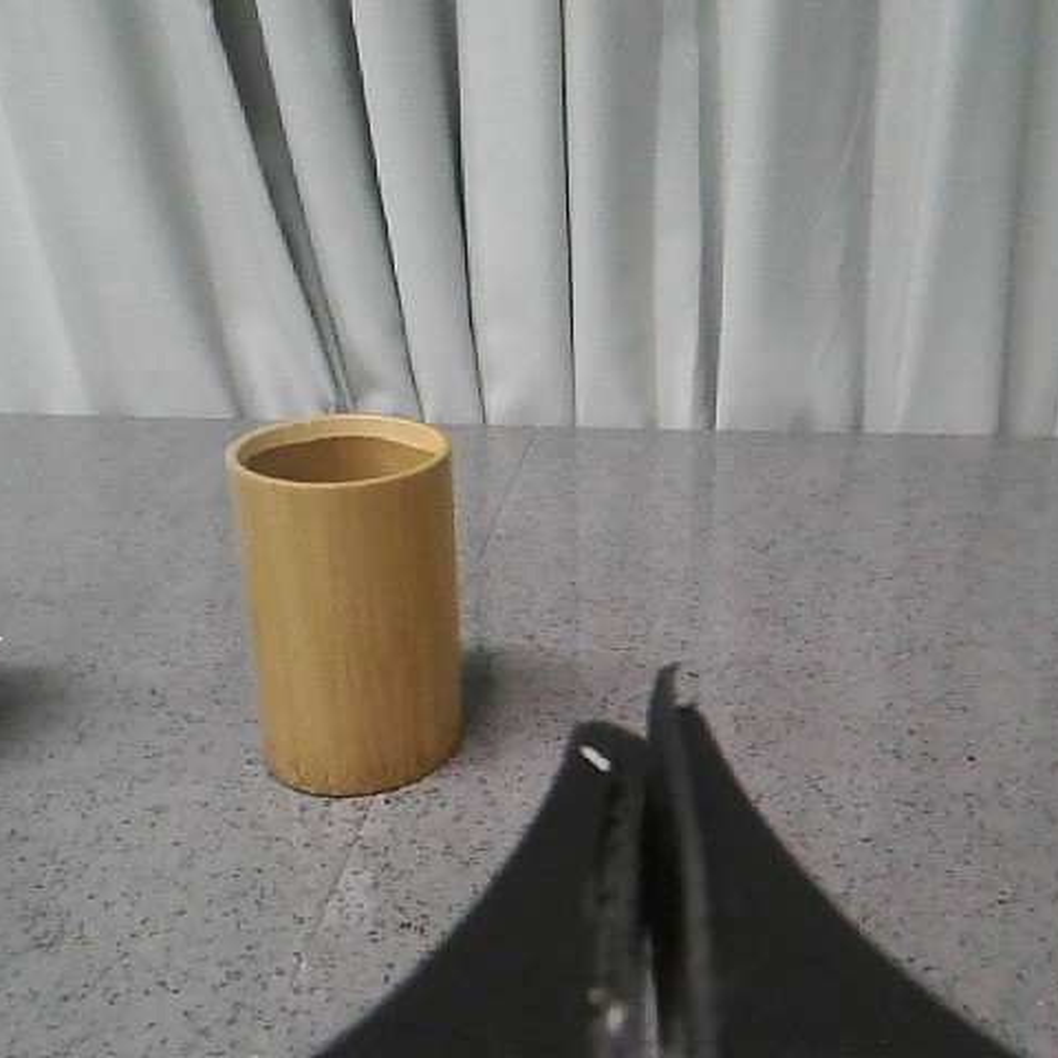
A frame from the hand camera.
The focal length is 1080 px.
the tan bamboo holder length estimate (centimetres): 15.1
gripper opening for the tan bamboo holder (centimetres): 7.7
